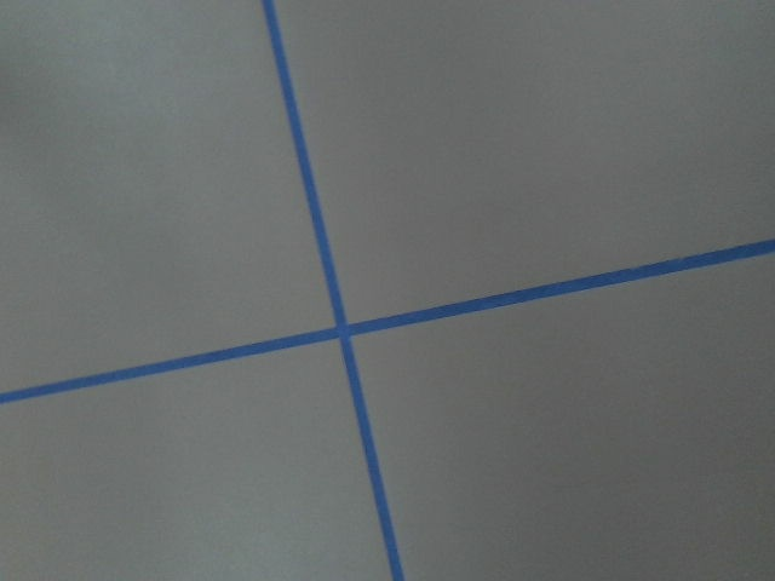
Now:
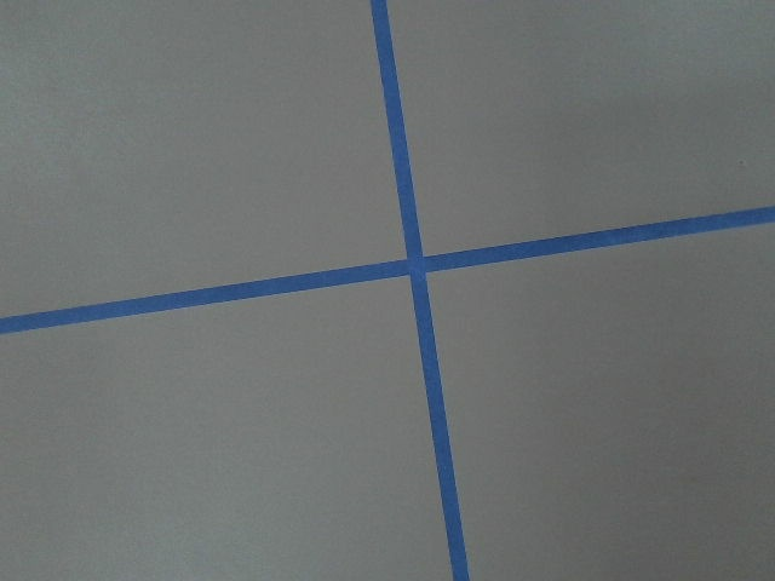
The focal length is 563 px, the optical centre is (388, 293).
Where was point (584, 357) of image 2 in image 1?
[501, 376]
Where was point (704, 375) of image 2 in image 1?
[598, 389]
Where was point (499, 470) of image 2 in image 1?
[440, 461]
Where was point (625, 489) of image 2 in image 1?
[538, 477]
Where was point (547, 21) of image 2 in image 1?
[462, 114]
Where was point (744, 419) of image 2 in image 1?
[633, 423]
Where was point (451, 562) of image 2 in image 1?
[407, 529]
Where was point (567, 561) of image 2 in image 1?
[495, 530]
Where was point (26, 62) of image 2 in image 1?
[92, 172]
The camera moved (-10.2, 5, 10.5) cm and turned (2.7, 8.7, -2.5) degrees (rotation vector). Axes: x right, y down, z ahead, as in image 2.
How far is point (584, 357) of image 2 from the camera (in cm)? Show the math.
In image 1: (501, 376)
Lens distortion: small
With the camera's turn undone = (501, 376) rotated by (-2.7, -8.7, 2.5) degrees = (410, 405)
Shift in x = 410 - 584 = -174 px
Pixels from centre = 410 - 388 = 22 px
Depth = (focal length · move right - pixels from centre · move ahead) / shift = (563 · (-10.2) - 22 · 10.5) / (-174) = (-5742.6 - 231) / (-174) = -5973.6 / (-174) = 34.3 cm
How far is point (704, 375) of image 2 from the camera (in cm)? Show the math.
In image 1: (598, 389)
Lens distortion: small
With the camera's turn undone = (598, 389) rotated by (-2.7, -8.7, 2.5) degrees = (502, 419)
Shift in x = 502 - 704 = -202 px
Pixels from centre = 502 - 388 = 114 px
Depth = (focal length · move right - pixels from centre · move ahead) / shift = (563 · (-10.2) - 114 · 10.5) / (-202) = (-5742.6 - 1197) / (-202) = -6939.6 / (-202) = 34.4 cm
